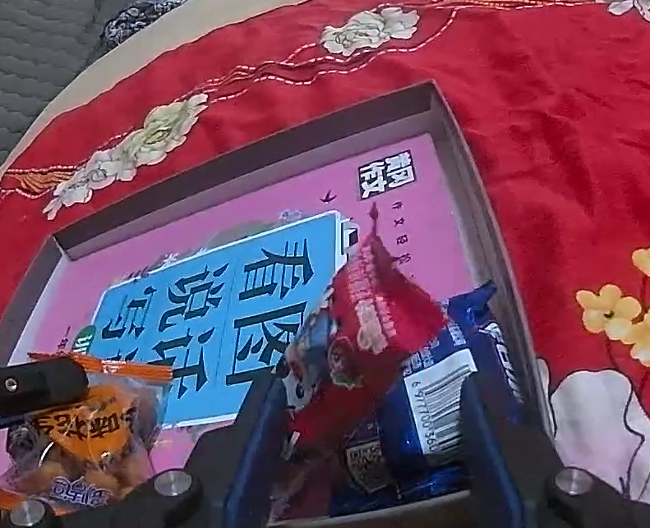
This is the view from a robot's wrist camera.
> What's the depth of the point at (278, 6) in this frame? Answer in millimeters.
657 mm
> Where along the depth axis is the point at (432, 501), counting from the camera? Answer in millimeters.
108 mm
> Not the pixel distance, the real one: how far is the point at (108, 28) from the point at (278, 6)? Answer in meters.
0.726 m
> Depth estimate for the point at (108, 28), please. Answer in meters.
1.124 m
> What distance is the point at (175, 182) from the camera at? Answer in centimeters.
31.6 cm
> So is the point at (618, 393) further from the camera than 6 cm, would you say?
yes
